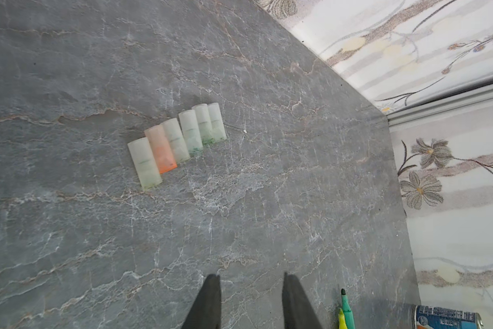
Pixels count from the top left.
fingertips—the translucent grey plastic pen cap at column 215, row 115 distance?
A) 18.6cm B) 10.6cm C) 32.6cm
A)
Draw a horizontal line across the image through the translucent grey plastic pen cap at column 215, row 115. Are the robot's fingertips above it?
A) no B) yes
A)
